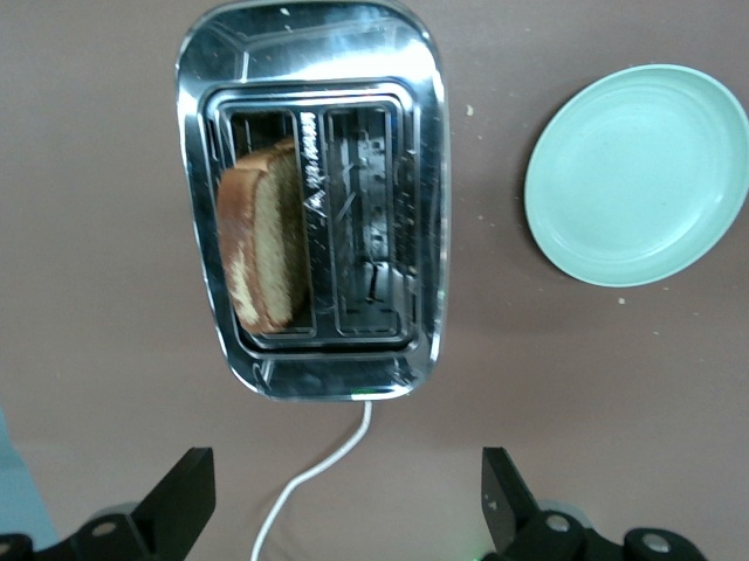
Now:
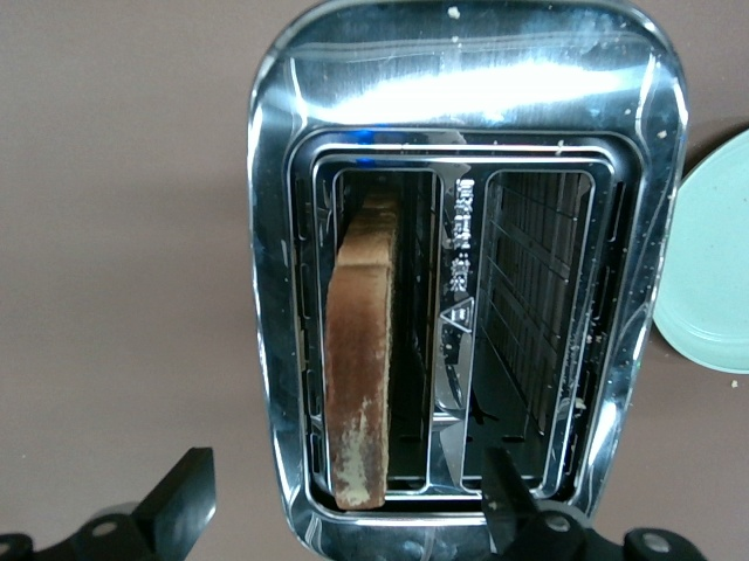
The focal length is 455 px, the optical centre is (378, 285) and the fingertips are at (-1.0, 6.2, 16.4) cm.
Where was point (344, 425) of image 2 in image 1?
[230, 258]
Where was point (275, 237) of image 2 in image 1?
[197, 157]
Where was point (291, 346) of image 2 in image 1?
[213, 228]
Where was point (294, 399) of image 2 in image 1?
[219, 266]
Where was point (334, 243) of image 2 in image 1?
[233, 160]
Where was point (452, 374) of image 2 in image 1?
[318, 247]
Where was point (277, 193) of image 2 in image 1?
[196, 128]
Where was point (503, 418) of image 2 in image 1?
[386, 300]
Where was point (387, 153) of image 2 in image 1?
[261, 101]
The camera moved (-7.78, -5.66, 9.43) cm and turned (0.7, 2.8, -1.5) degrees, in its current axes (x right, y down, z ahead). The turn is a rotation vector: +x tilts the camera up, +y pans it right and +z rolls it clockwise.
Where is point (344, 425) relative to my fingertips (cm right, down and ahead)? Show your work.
In image 1: (230, 258)
Lens distortion: small
Without the rotation = (230, 258) rotated by (-0.7, -2.8, 1.5) degrees = (206, 259)
Disparity in y = 259 − 425 = -166 px
Pixels from centre = 259 − 285 = -26 px
Depth = (focal length × move down − pixels from centre × move ahead) ÷ disparity = (455 × (-5.66) − (-26) × 9.43) ÷ (-166) = (-2575.3 − (-245.18)) ÷ (-166) = -2330.12 ÷ (-166) = 14.0 cm
Right of the camera = (x − centre x) × depth ÷ focal length = (344 − 378) × 14.0 ÷ 455 = -1.0 cm
Down from the camera = (y − centre y) × depth ÷ focal length = (425 − 285) × 14.0 ÷ 455 = 4.3 cm
Offset = (right, down, depth) − fingertips = (-1.0, 4.3, 14.0) − (-1.0, 6.2, 16.4) = (0.0, -1.9, -2.4) cm
Is that point where the fingertips would close? no
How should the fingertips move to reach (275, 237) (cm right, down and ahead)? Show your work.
In image 1: (197, 157)
Lens distortion: small
Without the rotation = (197, 157) rotated by (-0.7, -2.8, 1.5) degrees = (175, 155)
Disparity in x = 175 − 275 = -100 px
Pixels from centre = 175 − 378 = -203 px
Depth = (focal length × move right − pixels from centre × move ahead) ÷ disparity = (455 × (-7.78) − (-203) × 9.43) ÷ (-100) = (-3539.9 − (-1914.29)) ÷ (-100) = -1625.61 ÷ (-100) = 16.3 cm
Right of the camera = (x − centre x) × depth ÷ focal length = (275 − 378) × 16.3 ÷ 455 = -3.7 cm
Down from the camera = (y − centre y) × depth ÷ focal length = (237 − 285) × 16.3 ÷ 455 = -1.7 cm
Offset = (right, down, depth) − fingertips = (-3.7, -1.7, 16.3) − (-1.0, 6.2, 16.4) = (-2.7, -7.9, -0.1) cm
Is that point where the fingertips would close? no
